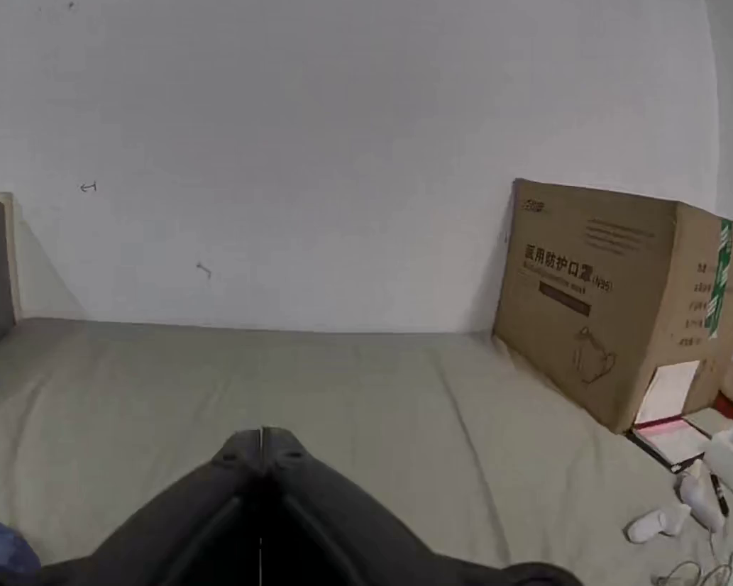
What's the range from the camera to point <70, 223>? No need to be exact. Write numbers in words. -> Eight hundred eighty-two millimetres
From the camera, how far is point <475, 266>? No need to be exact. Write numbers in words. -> One thousand two hundred sixty-three millimetres
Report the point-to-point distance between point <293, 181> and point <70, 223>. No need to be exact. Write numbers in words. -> Six hundred thirty-nine millimetres
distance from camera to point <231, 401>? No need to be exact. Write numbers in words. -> Seven hundred thirty-six millimetres
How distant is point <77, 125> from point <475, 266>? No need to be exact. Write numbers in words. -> One thousand two hundred forty millimetres
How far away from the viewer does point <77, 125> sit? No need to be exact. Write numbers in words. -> Eight hundred fifteen millimetres
